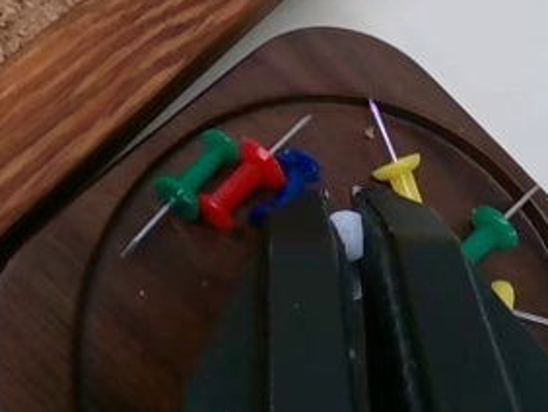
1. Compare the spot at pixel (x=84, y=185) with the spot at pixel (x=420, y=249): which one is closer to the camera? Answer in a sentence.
Weighing the spot at pixel (x=84, y=185) against the spot at pixel (x=420, y=249) for camera distance, the nearer is the spot at pixel (x=420, y=249).
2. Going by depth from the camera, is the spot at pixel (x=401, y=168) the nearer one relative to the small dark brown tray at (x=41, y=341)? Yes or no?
no
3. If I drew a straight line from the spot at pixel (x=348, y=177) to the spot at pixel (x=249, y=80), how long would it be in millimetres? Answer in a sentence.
Measured point to point, the spot at pixel (x=348, y=177) and the spot at pixel (x=249, y=80) are 22 mm apart.
